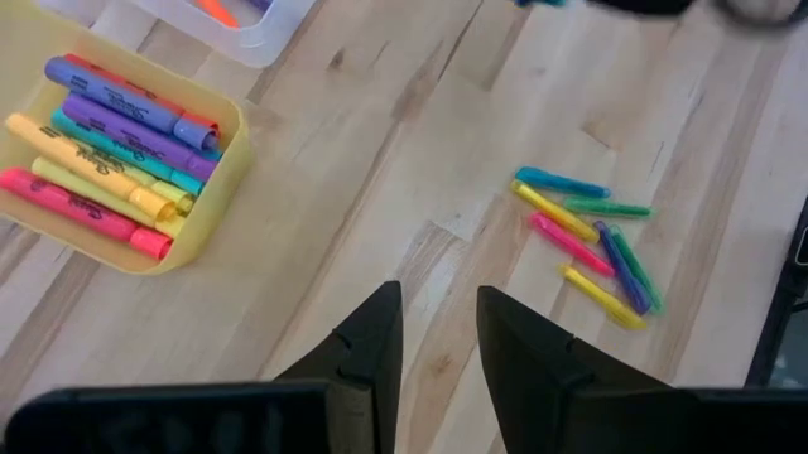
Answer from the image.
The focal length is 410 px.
Q: fingertip offset to the yellow bin located at <41, 37> in gripper frame? Use a full sentence. Your fingertips get to the yellow bin located at <41, 37> if you move the hand 11 in left, 3 in up and 9 in forward.
What forward distance along the gripper's pointing direction separates the fingertips from the purple marker located at <133, 105>? Use a full sentence. Ignoring sideways offset, the purple marker located at <133, 105> is ahead of the fingertips along the gripper's axis by 8 in.
How far to go forward till I'm level with the yellow marker located at <557, 213>? Use a full sentence. Depth-wise, along the approach, the yellow marker located at <557, 213> lies in front of the fingers by 9 in.
how much do i slide the jaws over and up or down so they're lined up on the purple marker located at <133, 105>
Use a full sentence. For a straight-on approach to the purple marker located at <133, 105>, shift the end effector 8 in left and 2 in up.
need to line the fingers up with the yellow marker located at <557, 213>, which way, left or right? Use a full sentence. Compared with the jaws, the yellow marker located at <557, 213> is off to the right.
